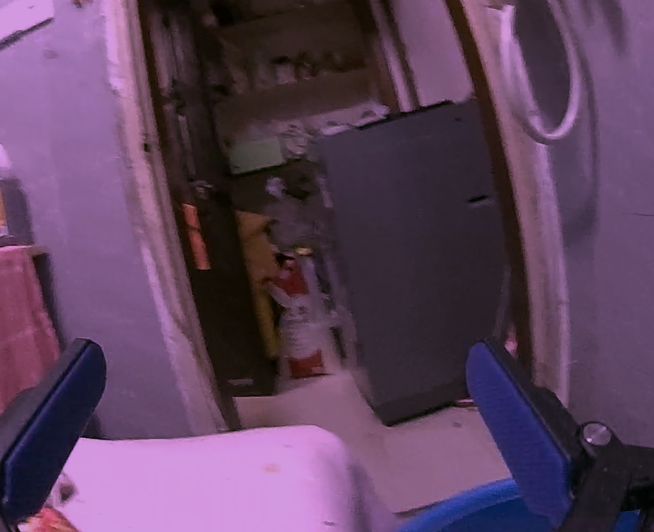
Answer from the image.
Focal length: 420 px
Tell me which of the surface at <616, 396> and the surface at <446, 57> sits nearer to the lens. The surface at <616, 396> is closer to the camera.
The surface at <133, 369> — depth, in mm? It's about 734 mm away.
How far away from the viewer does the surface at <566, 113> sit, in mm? 682 mm, roughly.
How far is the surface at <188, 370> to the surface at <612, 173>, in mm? Close to 872 mm.
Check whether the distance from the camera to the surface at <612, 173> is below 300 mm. no
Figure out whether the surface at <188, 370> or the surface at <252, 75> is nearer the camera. The surface at <188, 370>, it seems.
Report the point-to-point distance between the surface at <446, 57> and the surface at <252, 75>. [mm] That's roughly 1016 mm.
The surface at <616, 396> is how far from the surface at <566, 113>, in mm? About 588 mm apart.
